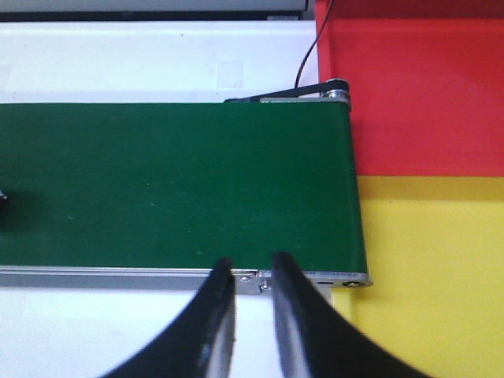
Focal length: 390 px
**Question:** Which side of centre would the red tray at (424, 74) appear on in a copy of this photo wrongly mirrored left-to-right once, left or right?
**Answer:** left

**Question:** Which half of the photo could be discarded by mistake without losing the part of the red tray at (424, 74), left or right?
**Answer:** left

